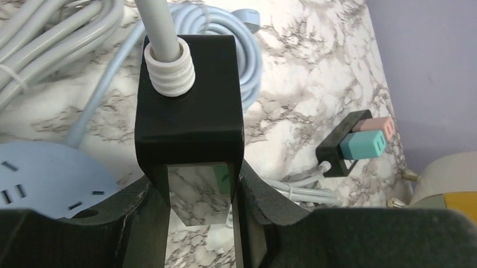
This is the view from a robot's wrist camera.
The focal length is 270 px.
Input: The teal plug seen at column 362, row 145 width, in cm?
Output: 3.7
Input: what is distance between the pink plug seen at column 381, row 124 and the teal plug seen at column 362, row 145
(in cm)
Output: 5.8
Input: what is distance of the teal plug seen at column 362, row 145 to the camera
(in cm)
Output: 34.7
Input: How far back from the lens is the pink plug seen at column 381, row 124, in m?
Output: 0.375
